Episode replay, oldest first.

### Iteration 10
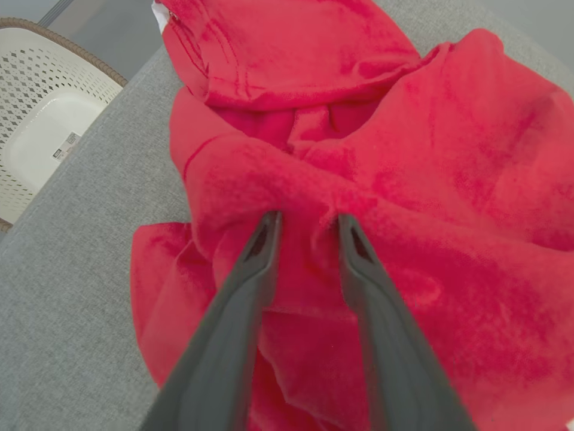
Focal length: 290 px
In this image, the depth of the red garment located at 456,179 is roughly 0.153 m.
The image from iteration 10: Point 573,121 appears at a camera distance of 0.144 m.
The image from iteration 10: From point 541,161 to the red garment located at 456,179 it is 0.045 m.

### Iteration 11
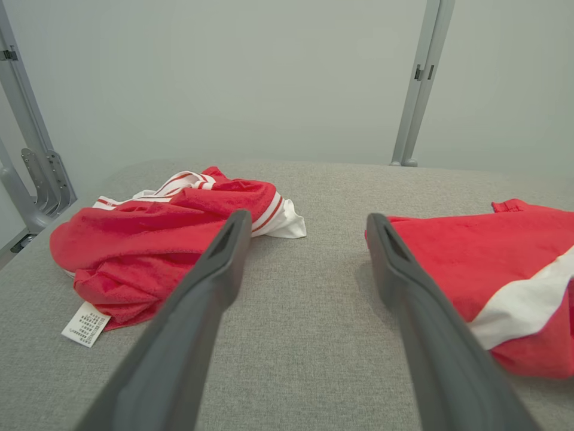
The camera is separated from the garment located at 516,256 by 0.216 m.
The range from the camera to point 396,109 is 0.705 m.

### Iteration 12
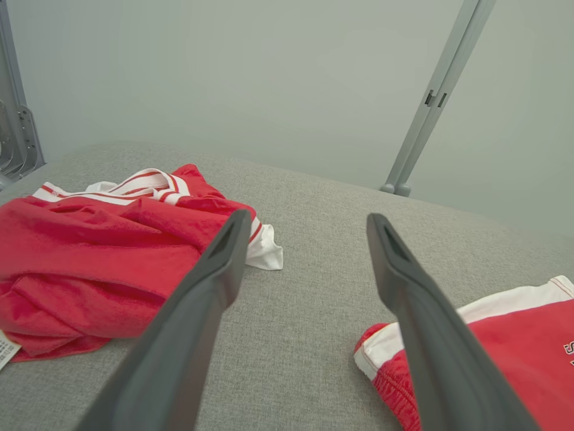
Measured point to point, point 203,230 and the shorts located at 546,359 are 0.291 m apart.
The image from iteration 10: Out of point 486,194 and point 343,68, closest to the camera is point 486,194.
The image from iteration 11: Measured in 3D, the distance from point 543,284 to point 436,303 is 0.179 m.

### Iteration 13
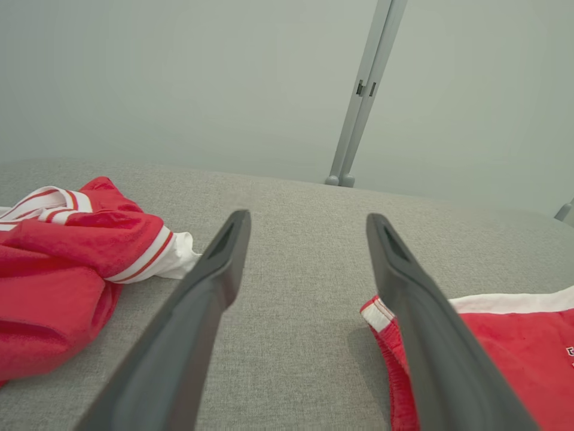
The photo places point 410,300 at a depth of 0.070 m.
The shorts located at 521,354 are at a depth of 0.242 m.
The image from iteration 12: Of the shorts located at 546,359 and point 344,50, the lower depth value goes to the shorts located at 546,359.
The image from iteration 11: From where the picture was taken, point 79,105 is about 0.712 m away.
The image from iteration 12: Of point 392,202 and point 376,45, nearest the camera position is point 392,202.
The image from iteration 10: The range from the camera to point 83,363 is 0.140 m.
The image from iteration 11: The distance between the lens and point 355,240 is 0.308 m.
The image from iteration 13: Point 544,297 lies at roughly 0.281 m from the camera.
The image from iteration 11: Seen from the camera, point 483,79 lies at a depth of 0.669 m.
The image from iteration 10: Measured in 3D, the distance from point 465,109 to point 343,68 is 0.076 m.
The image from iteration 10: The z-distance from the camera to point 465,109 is 0.159 m.
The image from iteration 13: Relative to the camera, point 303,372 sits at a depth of 0.208 m.
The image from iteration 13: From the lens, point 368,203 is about 0.427 m away.
